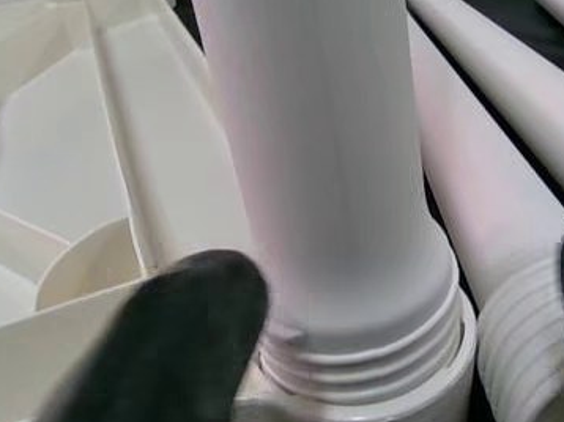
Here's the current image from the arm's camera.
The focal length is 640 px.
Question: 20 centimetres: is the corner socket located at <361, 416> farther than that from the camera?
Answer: nope

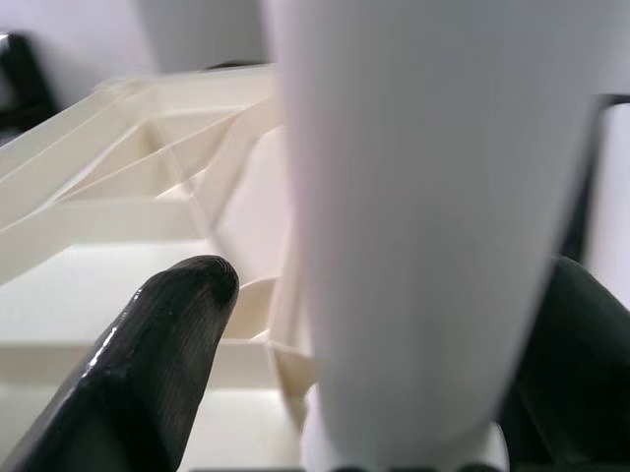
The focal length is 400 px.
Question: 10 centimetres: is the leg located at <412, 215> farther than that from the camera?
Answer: nope

